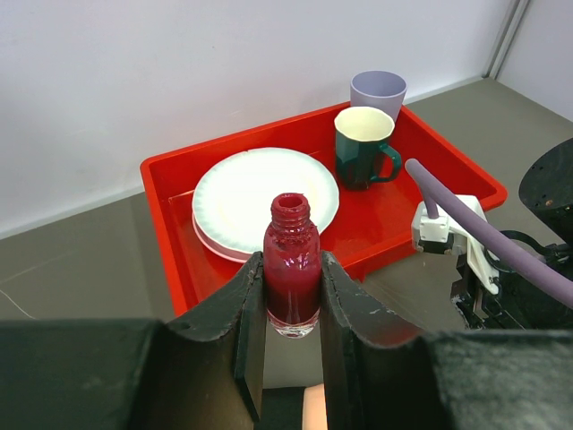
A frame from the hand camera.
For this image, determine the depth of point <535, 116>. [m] 0.701 metres
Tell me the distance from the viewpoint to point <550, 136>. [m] 0.656 metres
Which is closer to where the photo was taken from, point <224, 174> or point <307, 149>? point <224, 174>
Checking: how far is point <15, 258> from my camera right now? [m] 0.505 metres
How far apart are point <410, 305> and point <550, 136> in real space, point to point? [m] 0.483 metres
